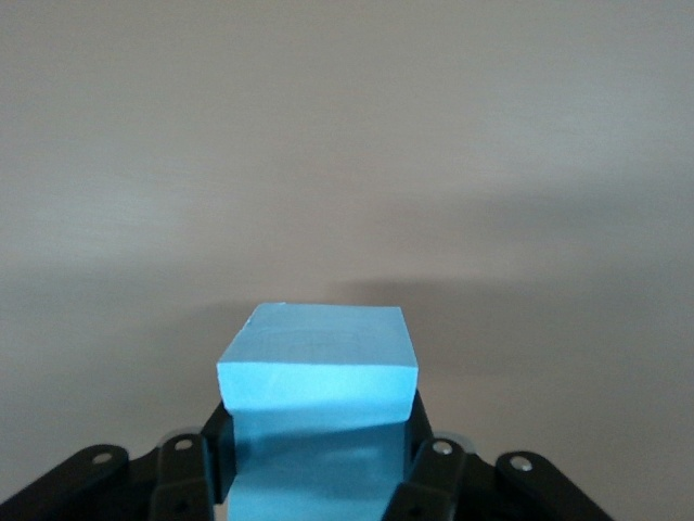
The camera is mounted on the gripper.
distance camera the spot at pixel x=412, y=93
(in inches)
9.6 inches

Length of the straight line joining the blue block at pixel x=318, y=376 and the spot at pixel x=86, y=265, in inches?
7.9 inches

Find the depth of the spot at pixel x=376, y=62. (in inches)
9.5 inches

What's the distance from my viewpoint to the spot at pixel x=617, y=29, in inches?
9.5 inches

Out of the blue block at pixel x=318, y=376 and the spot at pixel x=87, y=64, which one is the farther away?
The spot at pixel x=87, y=64

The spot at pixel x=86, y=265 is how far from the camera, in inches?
9.9 inches

